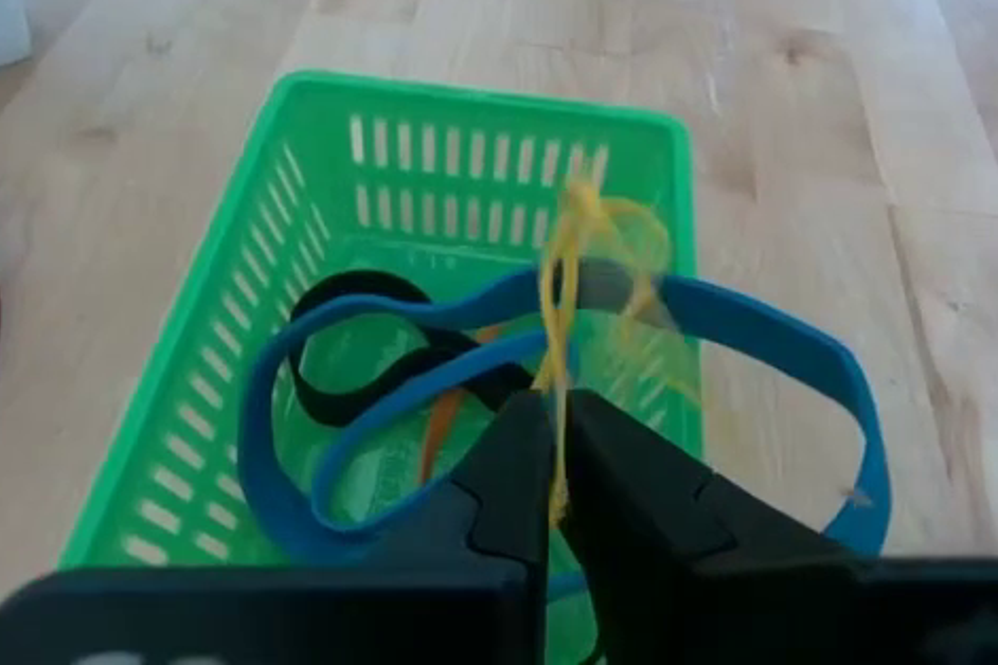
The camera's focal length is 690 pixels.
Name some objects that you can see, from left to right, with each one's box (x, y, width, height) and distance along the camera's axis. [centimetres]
1. green plastic basket: [61, 72, 640, 591]; 20.8 cm
2. blue rubber band: [237, 269, 655, 330]; 14.0 cm
3. black rubber band: [288, 269, 246, 159]; 18.4 cm
4. orange rubber band: [417, 324, 83, 161]; 19.3 cm

